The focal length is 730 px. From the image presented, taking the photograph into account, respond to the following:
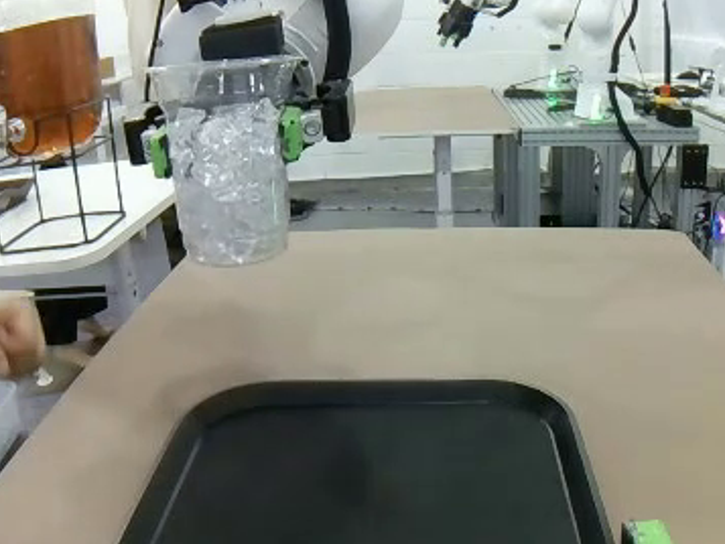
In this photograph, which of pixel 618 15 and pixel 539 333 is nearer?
pixel 539 333

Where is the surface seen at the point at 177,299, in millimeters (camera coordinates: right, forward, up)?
(-188, 730, -25)

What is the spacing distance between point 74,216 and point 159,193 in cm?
13.8

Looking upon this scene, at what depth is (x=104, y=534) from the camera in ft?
1.303

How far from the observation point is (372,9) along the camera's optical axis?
0.534 m

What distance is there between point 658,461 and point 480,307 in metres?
0.262

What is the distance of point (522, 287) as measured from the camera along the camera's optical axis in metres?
0.703

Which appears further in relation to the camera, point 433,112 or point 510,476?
point 433,112

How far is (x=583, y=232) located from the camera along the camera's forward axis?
2.780 feet

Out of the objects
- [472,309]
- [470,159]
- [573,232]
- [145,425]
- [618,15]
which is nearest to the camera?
[145,425]

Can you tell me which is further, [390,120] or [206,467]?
[390,120]

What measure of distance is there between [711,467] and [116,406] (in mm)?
427

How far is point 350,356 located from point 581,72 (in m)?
2.123

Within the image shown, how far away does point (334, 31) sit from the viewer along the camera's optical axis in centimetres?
50.6

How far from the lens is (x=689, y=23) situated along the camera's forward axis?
2.466 meters

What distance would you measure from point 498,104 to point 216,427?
245.1cm

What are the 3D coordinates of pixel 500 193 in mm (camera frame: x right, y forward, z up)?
(586, 3093, 341)

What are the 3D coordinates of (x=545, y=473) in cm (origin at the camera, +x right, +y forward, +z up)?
(11.1, 42.4, -12.2)

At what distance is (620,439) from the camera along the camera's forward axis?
0.455m

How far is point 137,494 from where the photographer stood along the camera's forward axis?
1.417 ft

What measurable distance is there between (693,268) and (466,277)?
24.9 cm

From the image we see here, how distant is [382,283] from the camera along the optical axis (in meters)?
0.729

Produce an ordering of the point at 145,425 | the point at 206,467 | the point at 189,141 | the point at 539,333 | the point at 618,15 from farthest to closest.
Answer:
1. the point at 618,15
2. the point at 539,333
3. the point at 145,425
4. the point at 206,467
5. the point at 189,141
